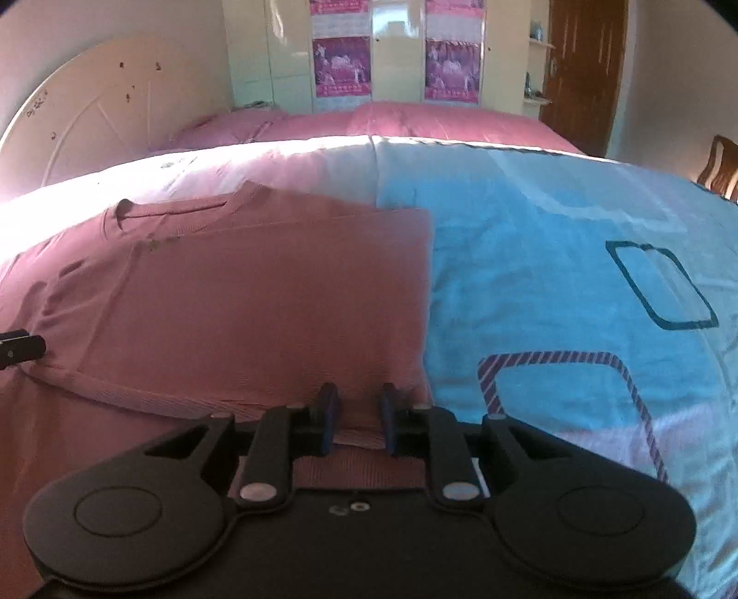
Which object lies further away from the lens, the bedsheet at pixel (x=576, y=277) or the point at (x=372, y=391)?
the bedsheet at pixel (x=576, y=277)

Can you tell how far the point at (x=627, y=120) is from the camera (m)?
approximately 2.079m

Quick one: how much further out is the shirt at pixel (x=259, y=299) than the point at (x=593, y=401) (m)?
approximately 0.053m

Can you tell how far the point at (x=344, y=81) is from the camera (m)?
approximately 2.011m

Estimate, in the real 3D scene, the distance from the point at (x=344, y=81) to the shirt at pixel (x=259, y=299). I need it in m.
approximately 2.465m

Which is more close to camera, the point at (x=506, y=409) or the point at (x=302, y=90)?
the point at (x=506, y=409)

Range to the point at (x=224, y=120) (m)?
approximately 1.617m

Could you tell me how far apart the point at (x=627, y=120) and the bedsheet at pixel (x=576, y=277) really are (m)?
approximately 3.403m

